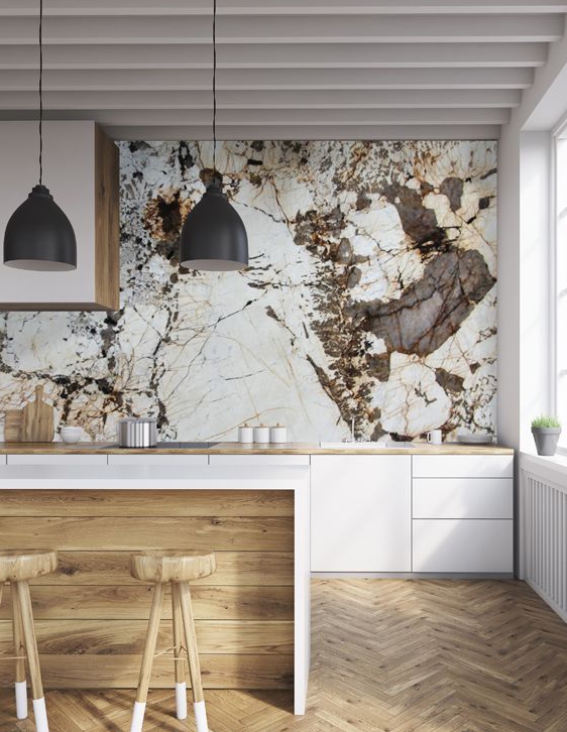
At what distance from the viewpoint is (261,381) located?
16.4 ft

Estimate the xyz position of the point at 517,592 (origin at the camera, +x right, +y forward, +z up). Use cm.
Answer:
(139, 416, -135)

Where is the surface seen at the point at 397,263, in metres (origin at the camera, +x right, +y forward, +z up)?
(0.80, 4.98, 0.72)

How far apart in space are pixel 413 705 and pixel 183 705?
0.87 m

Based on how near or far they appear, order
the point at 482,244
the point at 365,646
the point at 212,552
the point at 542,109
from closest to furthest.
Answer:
1. the point at 212,552
2. the point at 365,646
3. the point at 542,109
4. the point at 482,244

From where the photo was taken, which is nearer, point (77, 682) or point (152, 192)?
point (77, 682)

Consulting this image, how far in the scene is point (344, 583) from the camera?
4347 millimetres

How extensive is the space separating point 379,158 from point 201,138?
127 cm

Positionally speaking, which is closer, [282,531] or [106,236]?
[282,531]

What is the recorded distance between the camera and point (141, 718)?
2364 millimetres

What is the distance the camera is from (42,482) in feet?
8.31

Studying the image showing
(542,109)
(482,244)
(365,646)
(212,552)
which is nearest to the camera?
(212,552)

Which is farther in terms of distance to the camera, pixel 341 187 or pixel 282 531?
pixel 341 187

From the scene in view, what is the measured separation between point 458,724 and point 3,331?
3937 mm

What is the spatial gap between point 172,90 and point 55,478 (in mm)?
2702

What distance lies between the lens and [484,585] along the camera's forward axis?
14.2ft

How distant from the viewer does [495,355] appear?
4967 millimetres

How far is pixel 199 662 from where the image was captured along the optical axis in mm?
2670

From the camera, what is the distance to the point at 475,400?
496 cm

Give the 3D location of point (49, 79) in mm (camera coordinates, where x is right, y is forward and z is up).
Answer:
(-1356, 4100, 1666)

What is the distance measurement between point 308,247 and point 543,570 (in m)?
2.60

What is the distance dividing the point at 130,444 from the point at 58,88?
220 cm

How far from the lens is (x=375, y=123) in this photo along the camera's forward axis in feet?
15.5
